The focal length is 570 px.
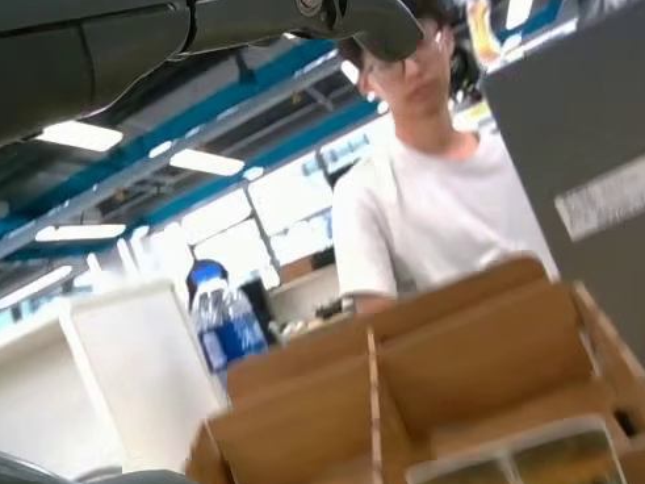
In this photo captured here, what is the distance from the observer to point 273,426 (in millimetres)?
296

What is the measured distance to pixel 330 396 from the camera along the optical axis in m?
0.293

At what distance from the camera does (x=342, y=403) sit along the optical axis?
0.293 metres

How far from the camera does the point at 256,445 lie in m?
0.298

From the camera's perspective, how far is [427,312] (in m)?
0.308
